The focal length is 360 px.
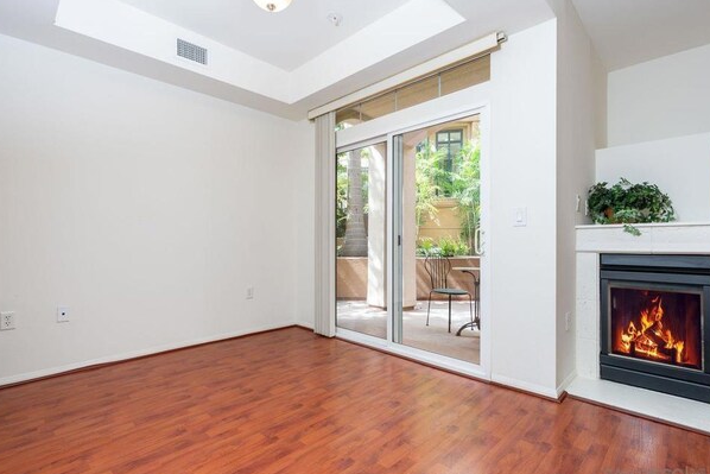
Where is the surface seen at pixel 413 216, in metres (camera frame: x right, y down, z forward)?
(0.57, -0.20, 3.55)

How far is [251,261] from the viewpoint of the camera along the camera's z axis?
408cm

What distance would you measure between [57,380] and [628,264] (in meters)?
4.33

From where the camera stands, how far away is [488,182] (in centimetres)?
279

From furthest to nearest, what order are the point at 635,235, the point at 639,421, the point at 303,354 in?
the point at 303,354
the point at 635,235
the point at 639,421

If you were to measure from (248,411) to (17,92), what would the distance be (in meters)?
2.88

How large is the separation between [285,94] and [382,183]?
4.84 feet

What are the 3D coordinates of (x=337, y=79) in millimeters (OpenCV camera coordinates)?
(-166, -1487, 3387)

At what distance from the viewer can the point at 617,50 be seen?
3278 millimetres

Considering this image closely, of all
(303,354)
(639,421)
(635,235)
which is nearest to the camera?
(639,421)

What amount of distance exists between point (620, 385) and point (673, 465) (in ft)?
3.13

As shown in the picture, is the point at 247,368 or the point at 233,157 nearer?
the point at 247,368

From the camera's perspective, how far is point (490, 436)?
201 cm

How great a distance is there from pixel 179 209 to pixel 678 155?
4258mm

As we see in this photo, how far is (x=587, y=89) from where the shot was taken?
307 cm

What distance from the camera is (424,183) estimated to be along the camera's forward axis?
11.8 feet

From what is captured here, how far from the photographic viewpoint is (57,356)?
2801mm

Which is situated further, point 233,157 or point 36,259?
point 233,157

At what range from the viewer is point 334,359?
10.7 ft

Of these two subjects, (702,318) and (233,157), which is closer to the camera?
(702,318)

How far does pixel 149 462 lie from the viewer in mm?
1746

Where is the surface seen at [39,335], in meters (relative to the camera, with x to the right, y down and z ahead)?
(-2.42, 0.75, 2.72)

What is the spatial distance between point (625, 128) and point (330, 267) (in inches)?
126
